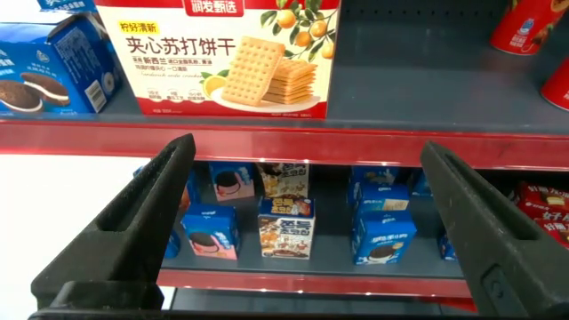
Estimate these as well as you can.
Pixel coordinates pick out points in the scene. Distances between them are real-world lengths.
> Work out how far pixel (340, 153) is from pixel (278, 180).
40.3 cm.
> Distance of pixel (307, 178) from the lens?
69.8 cm.
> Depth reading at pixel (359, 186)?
63.6 cm.
